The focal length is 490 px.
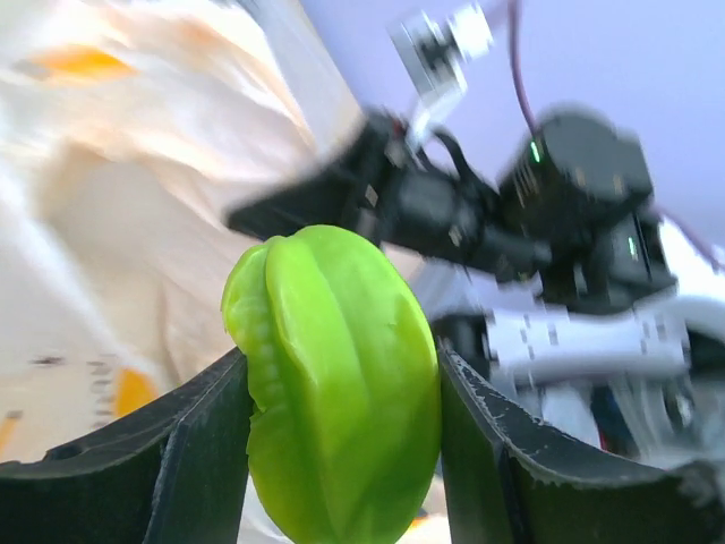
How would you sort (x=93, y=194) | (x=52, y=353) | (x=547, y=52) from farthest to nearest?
(x=547, y=52) → (x=93, y=194) → (x=52, y=353)

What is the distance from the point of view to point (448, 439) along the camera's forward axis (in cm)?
11.9

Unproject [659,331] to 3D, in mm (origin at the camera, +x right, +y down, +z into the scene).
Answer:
(296, 59, 473)

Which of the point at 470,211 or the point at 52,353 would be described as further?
the point at 52,353

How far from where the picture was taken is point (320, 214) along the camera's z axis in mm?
312

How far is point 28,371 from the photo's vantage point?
0.338 m

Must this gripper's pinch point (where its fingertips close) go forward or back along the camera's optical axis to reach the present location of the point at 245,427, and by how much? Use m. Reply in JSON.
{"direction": "back", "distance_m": 0.024}

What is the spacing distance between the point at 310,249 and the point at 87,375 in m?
0.310

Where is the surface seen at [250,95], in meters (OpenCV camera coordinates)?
(-0.058, -0.091, 0.254)

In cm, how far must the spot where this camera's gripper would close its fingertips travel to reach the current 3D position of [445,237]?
16.7

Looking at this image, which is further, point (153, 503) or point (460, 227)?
point (460, 227)

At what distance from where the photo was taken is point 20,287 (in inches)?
13.74

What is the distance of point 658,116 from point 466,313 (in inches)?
14.49

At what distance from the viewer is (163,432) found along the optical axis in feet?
0.268

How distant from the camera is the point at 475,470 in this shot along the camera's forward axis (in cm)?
8.9

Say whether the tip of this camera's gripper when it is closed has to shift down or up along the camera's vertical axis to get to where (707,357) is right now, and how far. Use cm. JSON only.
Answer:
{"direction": "down", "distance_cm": 5.6}

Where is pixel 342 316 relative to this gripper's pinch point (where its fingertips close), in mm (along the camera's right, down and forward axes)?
(-1, -14, -22)

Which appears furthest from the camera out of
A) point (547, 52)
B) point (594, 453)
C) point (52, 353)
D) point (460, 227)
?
point (547, 52)

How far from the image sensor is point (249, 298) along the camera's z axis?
5.19 inches

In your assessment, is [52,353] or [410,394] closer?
[410,394]

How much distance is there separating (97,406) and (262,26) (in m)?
0.500

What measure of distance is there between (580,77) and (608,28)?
63 mm

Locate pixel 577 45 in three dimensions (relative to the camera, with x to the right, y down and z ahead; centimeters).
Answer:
(27.4, -28.8, 61.2)

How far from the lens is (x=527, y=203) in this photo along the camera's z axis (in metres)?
0.264

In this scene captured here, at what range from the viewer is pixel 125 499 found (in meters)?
0.064

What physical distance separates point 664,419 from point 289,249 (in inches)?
58.16

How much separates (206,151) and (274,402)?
0.198 m
